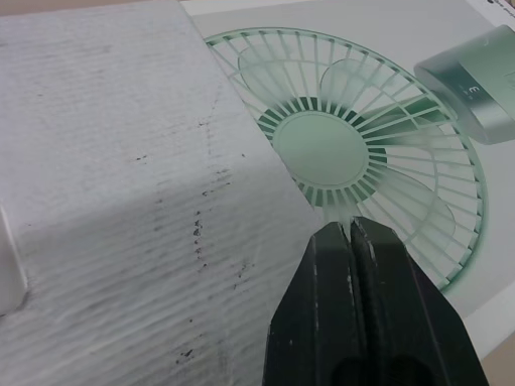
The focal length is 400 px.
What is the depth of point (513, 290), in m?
0.109
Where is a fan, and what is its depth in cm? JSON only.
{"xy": [371, 146], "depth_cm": 12.5}
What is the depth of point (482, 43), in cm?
17.7
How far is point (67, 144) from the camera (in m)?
0.100
